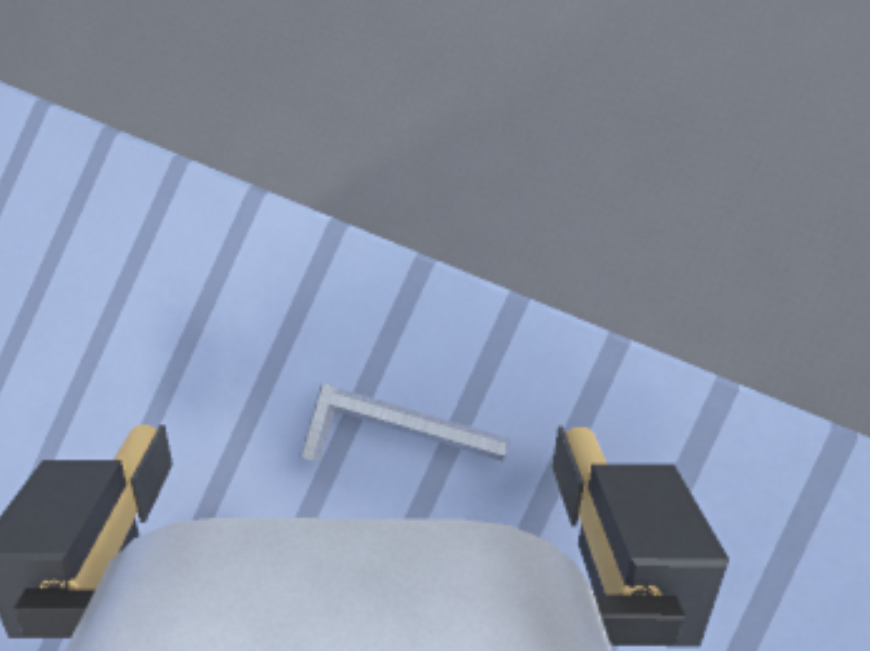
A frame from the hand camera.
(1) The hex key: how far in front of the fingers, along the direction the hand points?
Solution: 17 millimetres more.
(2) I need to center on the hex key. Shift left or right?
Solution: Right!
